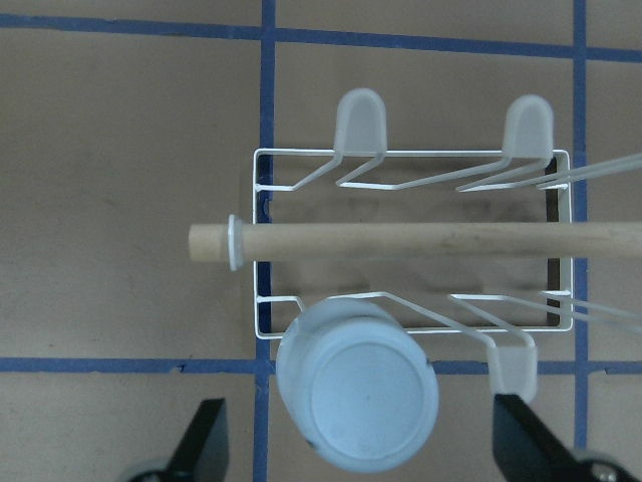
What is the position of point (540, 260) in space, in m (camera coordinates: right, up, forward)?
(0.162, -0.015, 0.349)

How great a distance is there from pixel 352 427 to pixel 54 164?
0.912ft

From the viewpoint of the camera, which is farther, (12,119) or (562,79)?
(562,79)

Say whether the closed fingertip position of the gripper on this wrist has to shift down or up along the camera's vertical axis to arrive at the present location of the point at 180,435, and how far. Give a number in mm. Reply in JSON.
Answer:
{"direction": "down", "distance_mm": 80}

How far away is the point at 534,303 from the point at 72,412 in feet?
1.050

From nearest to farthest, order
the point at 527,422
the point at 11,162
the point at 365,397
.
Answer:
1. the point at 527,422
2. the point at 365,397
3. the point at 11,162

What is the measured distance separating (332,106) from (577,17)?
0.200m

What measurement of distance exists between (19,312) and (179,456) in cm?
27.3

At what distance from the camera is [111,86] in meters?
0.329

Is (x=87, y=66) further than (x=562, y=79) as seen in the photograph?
No

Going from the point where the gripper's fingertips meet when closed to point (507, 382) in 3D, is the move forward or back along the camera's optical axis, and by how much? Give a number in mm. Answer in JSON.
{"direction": "forward", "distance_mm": 27}

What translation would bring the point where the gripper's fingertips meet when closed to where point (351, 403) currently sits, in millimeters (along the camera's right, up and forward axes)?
(-1, -4, 17)

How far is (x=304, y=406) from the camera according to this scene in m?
0.176

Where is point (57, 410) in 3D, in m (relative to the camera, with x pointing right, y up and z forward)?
(-0.185, -0.118, 0.324)

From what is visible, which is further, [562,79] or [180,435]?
[562,79]

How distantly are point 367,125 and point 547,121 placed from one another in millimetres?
71

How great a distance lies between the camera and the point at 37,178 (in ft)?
1.064

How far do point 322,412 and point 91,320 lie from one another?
0.726ft

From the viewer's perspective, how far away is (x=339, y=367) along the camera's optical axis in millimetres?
178

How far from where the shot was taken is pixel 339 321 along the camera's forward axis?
18.9 cm

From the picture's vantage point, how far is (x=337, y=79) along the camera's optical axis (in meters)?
0.340

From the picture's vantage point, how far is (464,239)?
0.548ft

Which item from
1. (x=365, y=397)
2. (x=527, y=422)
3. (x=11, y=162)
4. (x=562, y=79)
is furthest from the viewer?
(x=562, y=79)

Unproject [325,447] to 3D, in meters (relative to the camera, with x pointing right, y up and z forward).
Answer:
(0.001, -0.077, 0.175)

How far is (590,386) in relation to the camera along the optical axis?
352mm

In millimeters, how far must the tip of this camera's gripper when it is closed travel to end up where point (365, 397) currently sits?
18

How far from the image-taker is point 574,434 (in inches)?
13.80
